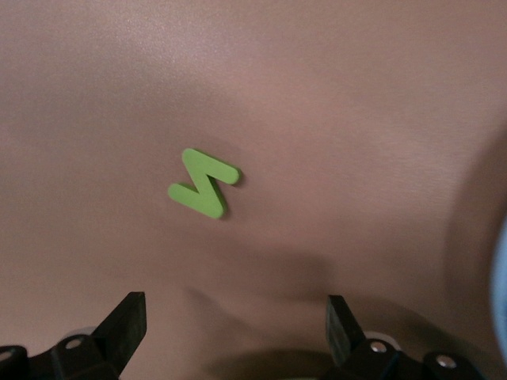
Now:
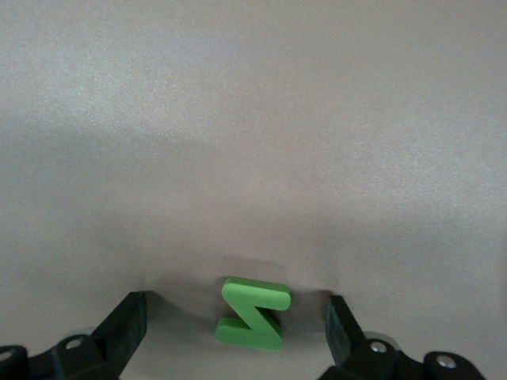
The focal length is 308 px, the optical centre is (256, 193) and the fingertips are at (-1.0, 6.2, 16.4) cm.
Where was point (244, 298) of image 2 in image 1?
[200, 164]
